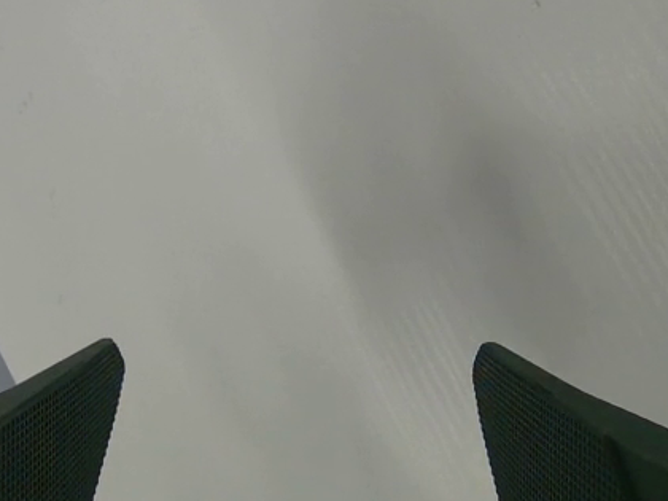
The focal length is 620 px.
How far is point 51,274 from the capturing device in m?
0.31

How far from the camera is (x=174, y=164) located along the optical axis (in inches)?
10.12

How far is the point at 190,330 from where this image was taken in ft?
0.90

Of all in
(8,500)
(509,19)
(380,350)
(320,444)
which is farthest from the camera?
(320,444)

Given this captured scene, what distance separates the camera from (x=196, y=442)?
289mm

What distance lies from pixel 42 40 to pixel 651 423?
280mm

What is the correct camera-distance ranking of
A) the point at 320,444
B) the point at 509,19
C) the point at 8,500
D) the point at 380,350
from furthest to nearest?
the point at 320,444 > the point at 380,350 > the point at 509,19 > the point at 8,500

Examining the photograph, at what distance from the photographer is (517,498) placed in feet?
0.40

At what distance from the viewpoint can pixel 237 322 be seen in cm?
26.1

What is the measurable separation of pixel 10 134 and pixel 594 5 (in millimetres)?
261

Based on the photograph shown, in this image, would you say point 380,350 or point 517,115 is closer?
point 517,115

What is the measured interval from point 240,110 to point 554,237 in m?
0.12

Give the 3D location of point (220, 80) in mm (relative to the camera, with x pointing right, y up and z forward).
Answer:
(-44, 65, 238)

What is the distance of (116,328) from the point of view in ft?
0.97

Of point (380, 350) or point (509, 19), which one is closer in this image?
point (509, 19)

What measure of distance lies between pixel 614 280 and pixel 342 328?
0.10 metres

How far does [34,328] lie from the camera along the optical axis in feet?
1.07

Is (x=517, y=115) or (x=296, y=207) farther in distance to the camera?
(x=296, y=207)

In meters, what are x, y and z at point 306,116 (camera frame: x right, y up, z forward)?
(-0.010, 0.048, 0.225)

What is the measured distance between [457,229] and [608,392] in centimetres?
7.0

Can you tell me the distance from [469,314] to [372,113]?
0.08 meters

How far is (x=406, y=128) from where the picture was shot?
21.0 cm

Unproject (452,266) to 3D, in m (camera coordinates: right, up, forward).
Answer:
(0.040, -0.006, 0.213)
